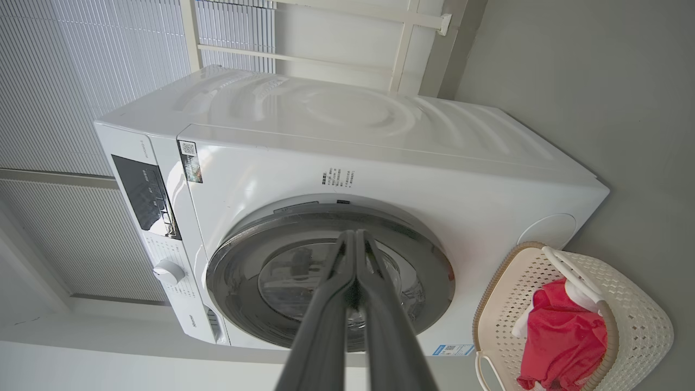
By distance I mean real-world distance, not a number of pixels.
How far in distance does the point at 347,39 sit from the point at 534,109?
76.9cm

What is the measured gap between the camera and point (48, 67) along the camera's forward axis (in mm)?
1142

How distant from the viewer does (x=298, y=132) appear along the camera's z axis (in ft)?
1.379

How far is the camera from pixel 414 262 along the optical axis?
0.464 meters

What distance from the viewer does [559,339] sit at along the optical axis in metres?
0.402

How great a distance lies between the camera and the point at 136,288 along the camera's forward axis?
6.499 feet

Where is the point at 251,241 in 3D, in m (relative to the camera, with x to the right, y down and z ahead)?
(-0.144, 0.074, 0.424)

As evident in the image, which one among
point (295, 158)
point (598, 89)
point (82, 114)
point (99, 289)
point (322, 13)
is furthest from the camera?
point (99, 289)

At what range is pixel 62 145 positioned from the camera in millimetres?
1360

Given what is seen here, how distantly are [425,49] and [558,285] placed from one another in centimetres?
100.4

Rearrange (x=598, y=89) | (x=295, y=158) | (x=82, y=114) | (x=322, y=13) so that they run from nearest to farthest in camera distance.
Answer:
(x=295, y=158) → (x=598, y=89) → (x=322, y=13) → (x=82, y=114)

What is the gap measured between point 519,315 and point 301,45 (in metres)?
1.159

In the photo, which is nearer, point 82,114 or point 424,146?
point 424,146

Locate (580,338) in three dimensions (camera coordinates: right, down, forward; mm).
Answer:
(354, 211, 373)

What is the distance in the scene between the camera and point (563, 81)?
55.3cm

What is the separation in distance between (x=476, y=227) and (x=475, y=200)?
0.063 metres

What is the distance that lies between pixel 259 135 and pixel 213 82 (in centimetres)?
30.8

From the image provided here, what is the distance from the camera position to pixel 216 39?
1071 millimetres

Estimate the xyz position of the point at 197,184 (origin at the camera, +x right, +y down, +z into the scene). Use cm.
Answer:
(-22.1, -1.6, 40.7)

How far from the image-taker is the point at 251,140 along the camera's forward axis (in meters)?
0.387

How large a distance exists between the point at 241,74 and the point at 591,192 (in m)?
0.780

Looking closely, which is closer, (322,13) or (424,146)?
(424,146)

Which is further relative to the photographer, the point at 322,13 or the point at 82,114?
the point at 82,114
